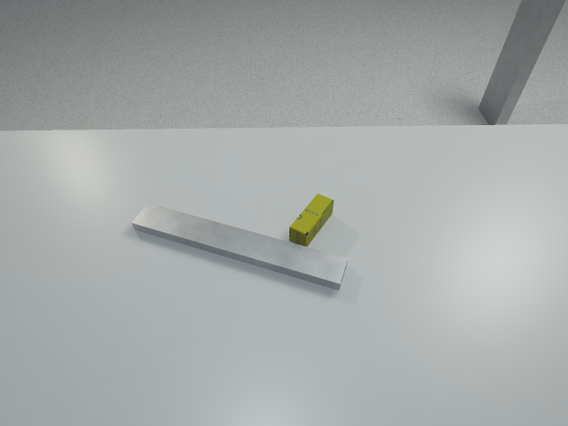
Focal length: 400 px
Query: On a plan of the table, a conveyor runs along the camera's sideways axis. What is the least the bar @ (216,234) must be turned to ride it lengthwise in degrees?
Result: about 20°
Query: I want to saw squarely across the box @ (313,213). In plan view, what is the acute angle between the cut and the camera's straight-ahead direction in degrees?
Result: about 58°
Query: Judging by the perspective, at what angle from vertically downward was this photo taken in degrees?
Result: about 44°
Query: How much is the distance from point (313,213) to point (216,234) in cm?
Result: about 11 centimetres
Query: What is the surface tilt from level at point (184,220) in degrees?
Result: about 0°
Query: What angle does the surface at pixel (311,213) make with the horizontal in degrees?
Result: about 0°
